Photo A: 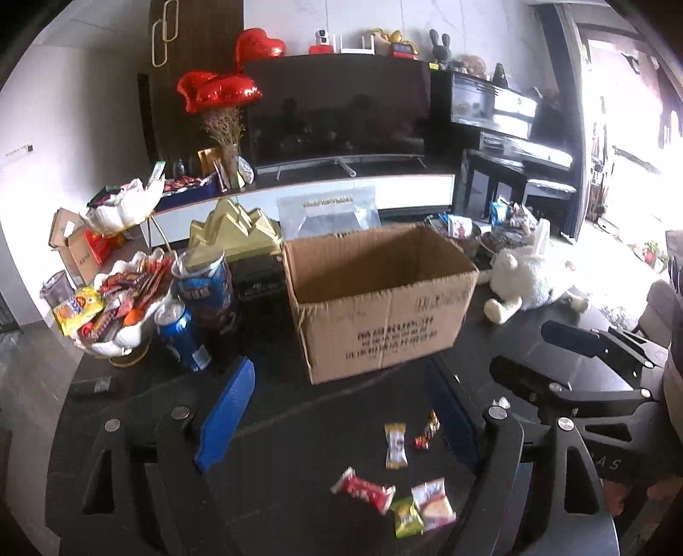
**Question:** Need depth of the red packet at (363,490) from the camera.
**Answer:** 224mm.

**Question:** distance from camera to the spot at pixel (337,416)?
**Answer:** 320mm.

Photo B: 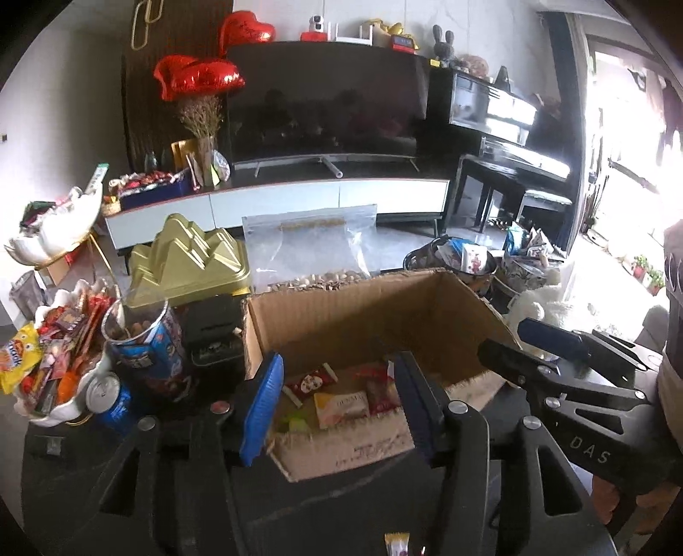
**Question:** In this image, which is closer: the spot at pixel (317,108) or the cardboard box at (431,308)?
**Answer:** The cardboard box at (431,308).

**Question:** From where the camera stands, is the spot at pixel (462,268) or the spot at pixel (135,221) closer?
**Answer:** The spot at pixel (462,268).

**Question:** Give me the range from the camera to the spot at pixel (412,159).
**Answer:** 1535mm.

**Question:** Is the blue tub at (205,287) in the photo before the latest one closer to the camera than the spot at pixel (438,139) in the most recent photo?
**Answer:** Yes.

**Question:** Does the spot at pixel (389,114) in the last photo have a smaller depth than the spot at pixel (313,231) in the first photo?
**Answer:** No.

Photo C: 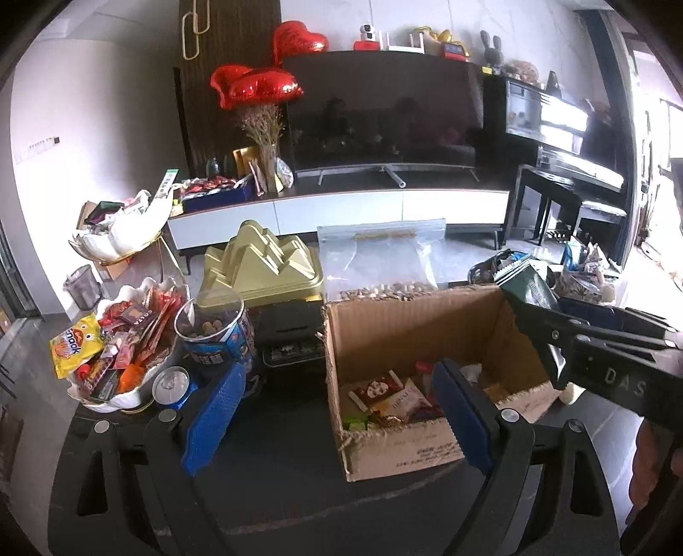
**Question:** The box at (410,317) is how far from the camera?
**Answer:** 291mm.

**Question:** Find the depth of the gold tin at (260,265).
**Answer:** 376mm.

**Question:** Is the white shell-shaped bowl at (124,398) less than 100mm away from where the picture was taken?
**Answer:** No.

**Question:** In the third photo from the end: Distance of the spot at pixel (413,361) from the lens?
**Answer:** 384mm.

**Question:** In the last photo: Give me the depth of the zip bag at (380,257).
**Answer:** 409mm.

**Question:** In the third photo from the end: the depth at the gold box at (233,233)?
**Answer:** 469mm.

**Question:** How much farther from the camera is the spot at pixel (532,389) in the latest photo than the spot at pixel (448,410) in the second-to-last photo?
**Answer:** 88mm.

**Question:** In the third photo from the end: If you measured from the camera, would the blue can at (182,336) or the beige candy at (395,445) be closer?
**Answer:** The beige candy.

